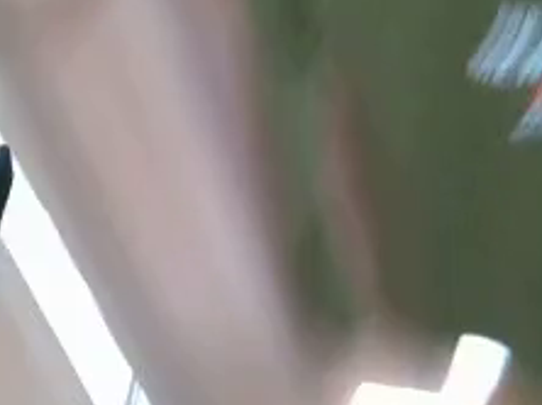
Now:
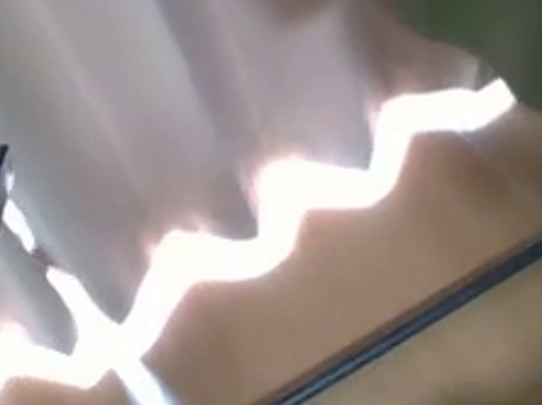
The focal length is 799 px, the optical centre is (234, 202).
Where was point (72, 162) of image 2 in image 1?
[188, 404]
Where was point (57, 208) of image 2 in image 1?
out of view
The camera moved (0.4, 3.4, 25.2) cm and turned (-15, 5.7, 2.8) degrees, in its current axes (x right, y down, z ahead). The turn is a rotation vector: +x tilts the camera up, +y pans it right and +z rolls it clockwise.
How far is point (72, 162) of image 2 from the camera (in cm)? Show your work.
Same point in image 1: (188, 404)
Lens distortion: small
Corrected for the turn = (188, 404) rotated by (15, -5.7, -2.8) degrees = (114, 195)
Parallax in x = 114 - 72 = 42 px
Pixels from centre = 114 - 234 = -120 px
Depth = (focal length · move right - pixels from centre · move ahead) / parallax = (799 · 0.4 - (-120) · 25.2) / 42 = (319.6 - (-3024)) / 42 = 3343.6 / 42 = 79.6 cm
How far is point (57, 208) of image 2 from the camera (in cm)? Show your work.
Same point in image 1: out of view, so can't triangulate
Estimated depth ≈ 80.1 cm
